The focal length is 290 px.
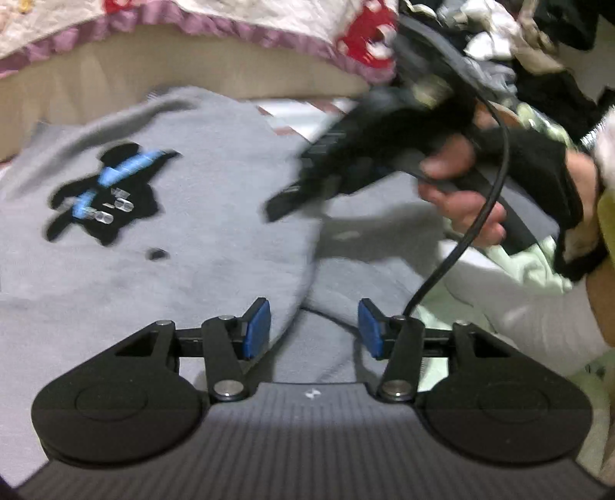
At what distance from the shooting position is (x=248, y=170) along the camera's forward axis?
35.3 cm

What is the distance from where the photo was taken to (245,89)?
1.926 feet

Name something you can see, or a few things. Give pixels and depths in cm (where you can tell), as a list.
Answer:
- pale green garment (518,265)
- grey sweater (215,239): 26.5 cm
- purple frill (230,27): 44.6 cm

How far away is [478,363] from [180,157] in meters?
0.384

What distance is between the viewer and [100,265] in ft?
0.703

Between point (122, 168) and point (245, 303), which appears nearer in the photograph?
point (245, 303)

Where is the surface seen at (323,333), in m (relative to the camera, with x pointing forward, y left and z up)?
(0.217, -0.009, -0.074)

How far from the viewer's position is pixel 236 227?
280mm

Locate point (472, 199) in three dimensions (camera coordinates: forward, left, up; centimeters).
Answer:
(17.0, -10.8, 2.7)

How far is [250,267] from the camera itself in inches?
9.71

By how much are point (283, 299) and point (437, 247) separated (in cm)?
19.6

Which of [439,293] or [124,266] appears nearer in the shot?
[124,266]

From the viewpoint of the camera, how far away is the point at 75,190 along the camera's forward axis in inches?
10.52

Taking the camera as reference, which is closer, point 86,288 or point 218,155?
point 86,288

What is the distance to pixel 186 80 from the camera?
49.0 cm

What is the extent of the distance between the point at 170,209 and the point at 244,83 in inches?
17.23

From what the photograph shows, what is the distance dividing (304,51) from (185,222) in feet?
1.624

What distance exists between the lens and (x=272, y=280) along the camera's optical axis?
0.239m
